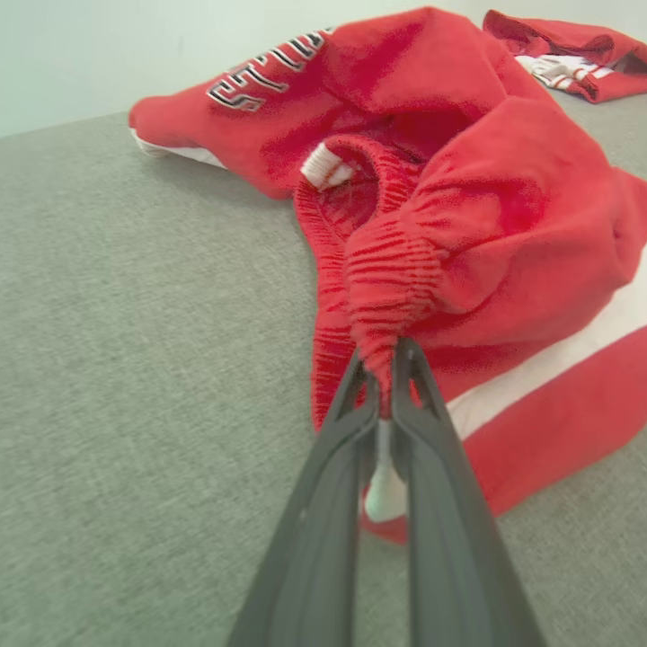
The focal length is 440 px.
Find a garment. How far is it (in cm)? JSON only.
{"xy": [505, 252], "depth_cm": 10.8}
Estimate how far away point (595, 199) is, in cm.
12.2
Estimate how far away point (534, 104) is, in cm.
12.9
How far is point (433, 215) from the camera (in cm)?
10.8
